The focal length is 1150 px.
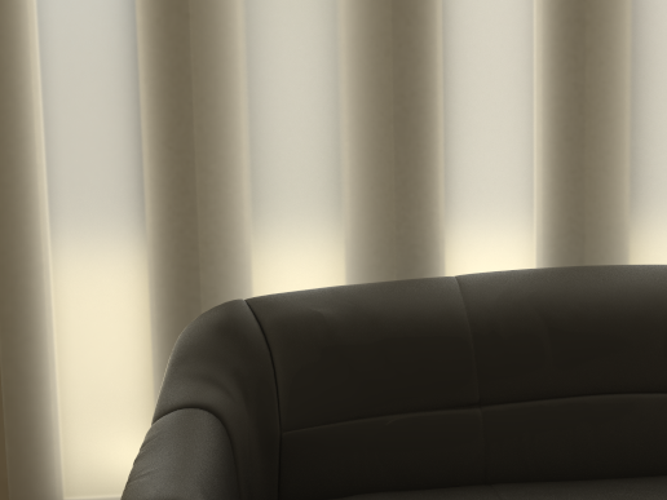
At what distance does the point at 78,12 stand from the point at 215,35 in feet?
1.20

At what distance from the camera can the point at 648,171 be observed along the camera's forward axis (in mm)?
3243

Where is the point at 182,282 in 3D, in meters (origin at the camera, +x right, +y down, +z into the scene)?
(-0.42, 0.09, 3.25)

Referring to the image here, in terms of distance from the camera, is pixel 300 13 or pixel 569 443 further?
pixel 300 13

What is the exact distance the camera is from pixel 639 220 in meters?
3.27

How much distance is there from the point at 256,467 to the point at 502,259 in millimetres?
933

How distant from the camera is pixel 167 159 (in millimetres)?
3187

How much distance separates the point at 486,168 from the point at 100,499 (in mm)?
1444

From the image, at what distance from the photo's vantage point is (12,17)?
3.11 metres

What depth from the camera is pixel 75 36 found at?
10.2 feet

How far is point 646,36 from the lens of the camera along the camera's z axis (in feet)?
10.4

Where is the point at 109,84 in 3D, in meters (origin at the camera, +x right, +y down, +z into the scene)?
(-0.61, -0.45, 3.15)

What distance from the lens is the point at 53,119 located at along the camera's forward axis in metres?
3.16

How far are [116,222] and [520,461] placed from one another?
4.17 ft

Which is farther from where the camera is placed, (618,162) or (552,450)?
(618,162)

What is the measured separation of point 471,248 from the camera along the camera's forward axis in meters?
3.26

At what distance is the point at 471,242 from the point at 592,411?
2.05 feet

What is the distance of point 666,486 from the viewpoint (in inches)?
108

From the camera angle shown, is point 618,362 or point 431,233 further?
point 431,233

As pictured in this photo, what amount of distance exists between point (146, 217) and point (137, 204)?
43 mm

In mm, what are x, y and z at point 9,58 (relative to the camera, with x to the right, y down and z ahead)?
(-864, -514, 3125)
